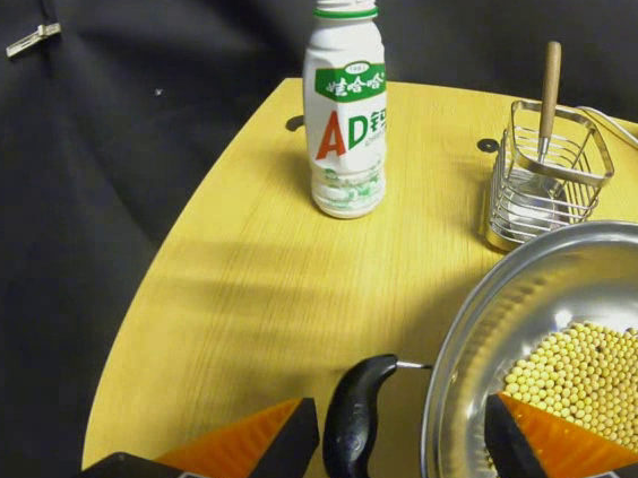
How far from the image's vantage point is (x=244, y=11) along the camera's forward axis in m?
0.42

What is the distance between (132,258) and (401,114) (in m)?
0.48

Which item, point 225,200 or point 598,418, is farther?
point 225,200

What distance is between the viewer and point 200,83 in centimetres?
53.7

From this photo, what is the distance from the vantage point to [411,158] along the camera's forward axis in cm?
33.8

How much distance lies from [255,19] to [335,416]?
1.787ft

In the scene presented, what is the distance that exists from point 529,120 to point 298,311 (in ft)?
0.84

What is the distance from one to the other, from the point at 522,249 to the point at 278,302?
6.29 inches

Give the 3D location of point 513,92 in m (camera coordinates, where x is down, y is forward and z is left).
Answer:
(-0.272, 0.471, -0.295)

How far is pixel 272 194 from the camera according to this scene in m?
0.32

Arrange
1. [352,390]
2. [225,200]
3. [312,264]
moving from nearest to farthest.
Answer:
[352,390] → [312,264] → [225,200]

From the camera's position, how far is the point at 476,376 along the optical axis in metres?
0.17

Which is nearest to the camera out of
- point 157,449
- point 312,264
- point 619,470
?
point 619,470

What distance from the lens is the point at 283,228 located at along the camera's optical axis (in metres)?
0.29

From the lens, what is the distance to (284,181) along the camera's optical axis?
0.33 metres

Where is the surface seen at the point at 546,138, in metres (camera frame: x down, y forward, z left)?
(-0.091, 0.229, -0.172)

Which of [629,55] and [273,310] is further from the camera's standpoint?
[629,55]

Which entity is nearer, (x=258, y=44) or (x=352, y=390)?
(x=352, y=390)

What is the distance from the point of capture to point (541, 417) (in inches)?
3.98

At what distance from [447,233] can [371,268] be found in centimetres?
7.1

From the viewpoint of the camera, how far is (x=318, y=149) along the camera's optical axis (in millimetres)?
251

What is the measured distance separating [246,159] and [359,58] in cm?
19.5

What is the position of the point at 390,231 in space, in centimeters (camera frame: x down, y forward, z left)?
(-0.7, 27.7, -5.6)
